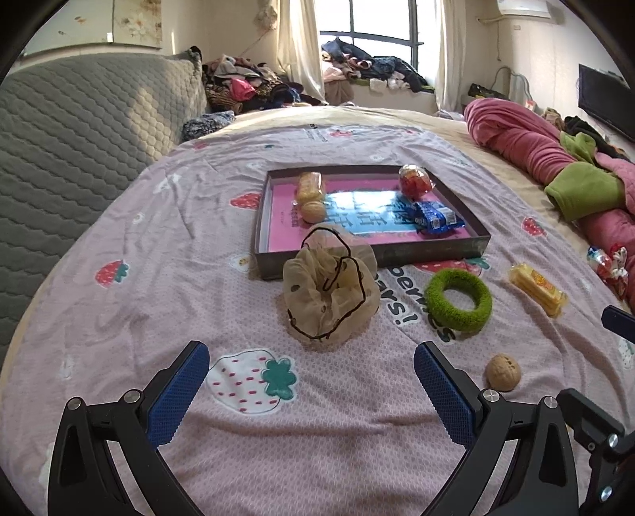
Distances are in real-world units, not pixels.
The estimated distance from point (345, 193) to point (351, 140) is 32.0 centimetres.
Measured from the camera, point (351, 140) is 60.6 centimetres away.
Compared with point (345, 193), point (204, 92) is farther from the lens by 81.3 centimetres.
The actual distance between point (503, 235) and point (204, 92) is close to 180.1 centimetres.
